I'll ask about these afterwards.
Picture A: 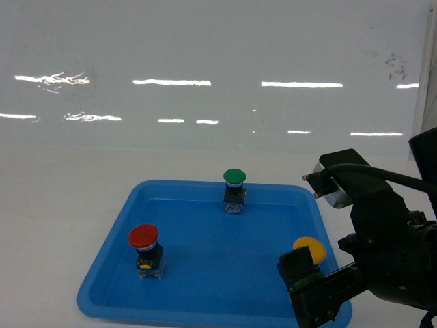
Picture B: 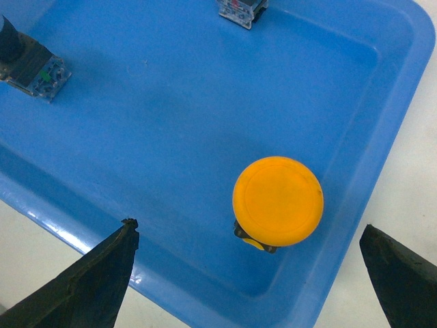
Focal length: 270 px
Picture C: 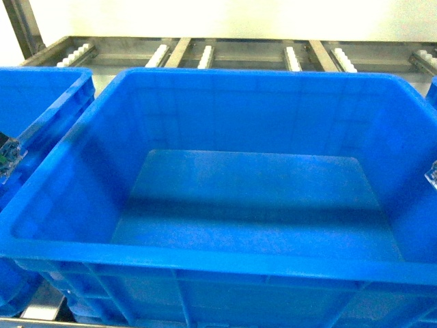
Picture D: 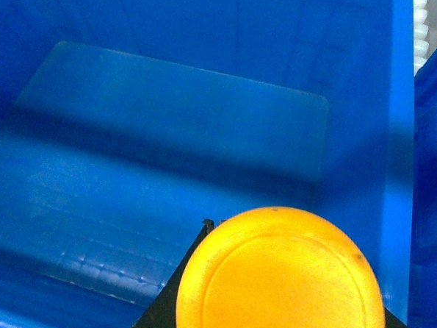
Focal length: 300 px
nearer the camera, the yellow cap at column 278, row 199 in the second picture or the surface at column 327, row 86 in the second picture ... yellow cap at column 278, row 199 in the second picture
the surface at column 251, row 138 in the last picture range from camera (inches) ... 14.2
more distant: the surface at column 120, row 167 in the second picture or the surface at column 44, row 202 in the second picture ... surface at column 120, row 167 in the second picture
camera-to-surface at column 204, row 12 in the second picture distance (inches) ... 9.2
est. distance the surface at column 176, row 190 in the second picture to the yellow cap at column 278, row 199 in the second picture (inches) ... 3.8
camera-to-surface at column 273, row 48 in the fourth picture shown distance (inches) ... 13.1
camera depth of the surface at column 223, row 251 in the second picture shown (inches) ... 7.1
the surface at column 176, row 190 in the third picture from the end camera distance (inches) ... 7.6
